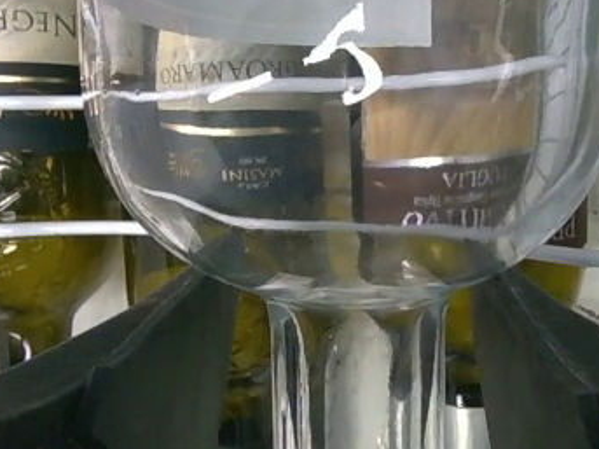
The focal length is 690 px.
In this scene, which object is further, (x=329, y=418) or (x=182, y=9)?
(x=329, y=418)

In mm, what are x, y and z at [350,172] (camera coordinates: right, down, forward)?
(8, -8, 106)

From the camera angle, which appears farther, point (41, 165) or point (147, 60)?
point (41, 165)

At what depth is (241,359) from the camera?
250 millimetres

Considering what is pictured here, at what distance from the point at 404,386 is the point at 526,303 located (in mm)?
34

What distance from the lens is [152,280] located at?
245mm

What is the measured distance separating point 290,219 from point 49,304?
0.655ft

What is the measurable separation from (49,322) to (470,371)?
0.17 meters

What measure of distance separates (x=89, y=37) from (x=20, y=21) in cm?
15.6

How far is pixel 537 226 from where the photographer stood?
117 mm

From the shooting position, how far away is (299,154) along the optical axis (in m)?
0.11

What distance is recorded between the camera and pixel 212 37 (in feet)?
0.34

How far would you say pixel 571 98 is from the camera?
0.368 feet

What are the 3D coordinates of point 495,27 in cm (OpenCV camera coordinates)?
(3.1, -3.1, 10.4)

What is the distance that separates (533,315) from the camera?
0.10m

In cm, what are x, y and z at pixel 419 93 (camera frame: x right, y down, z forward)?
(1.8, -2.0, 10.3)

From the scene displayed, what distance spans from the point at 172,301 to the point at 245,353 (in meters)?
0.14

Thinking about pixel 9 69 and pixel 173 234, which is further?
pixel 9 69

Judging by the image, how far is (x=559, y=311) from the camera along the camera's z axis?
0.10m

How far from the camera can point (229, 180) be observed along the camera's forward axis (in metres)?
0.11

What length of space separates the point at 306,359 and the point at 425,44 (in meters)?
0.06

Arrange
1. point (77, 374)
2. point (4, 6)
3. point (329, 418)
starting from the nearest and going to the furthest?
point (77, 374) → point (329, 418) → point (4, 6)

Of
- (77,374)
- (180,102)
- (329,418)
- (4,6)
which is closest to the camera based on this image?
(77,374)
